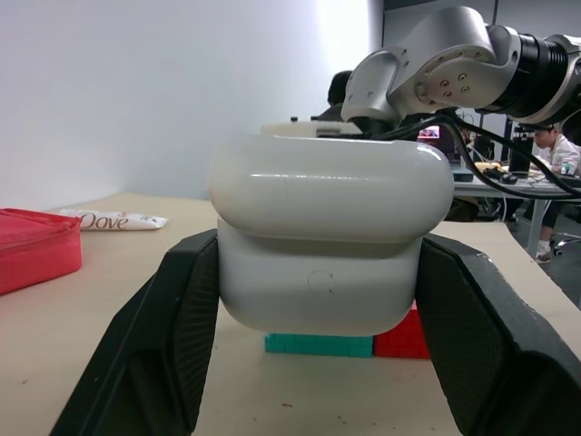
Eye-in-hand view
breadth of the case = 2.0 in
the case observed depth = 3.1 in
